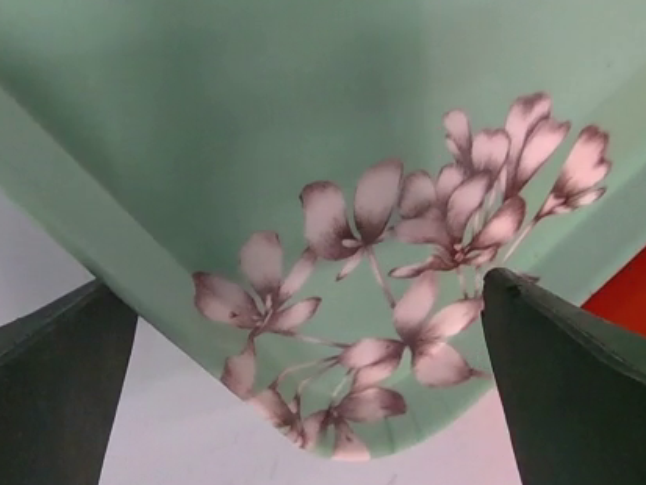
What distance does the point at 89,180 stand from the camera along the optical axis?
0.136 metres

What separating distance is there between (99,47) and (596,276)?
166mm

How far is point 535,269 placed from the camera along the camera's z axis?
209mm

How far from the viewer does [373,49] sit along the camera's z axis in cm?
15.0

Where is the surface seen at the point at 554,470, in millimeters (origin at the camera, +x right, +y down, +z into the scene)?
(40, 39, 108)

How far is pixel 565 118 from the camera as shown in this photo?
0.184 meters

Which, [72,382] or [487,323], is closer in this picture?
[72,382]

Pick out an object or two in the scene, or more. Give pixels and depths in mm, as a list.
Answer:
- tray [194,33]: 132 mm

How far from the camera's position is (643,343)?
0.317 ft

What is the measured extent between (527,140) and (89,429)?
14.0cm

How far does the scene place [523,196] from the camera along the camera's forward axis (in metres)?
0.192

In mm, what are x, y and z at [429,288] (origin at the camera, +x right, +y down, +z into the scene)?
(33, 14, 194)

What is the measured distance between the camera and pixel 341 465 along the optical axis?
220 millimetres

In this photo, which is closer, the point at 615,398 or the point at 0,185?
the point at 615,398

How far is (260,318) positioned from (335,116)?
6.0 cm

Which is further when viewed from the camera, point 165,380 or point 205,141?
point 165,380

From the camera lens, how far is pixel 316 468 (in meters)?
0.216

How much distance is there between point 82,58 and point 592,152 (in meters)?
0.154
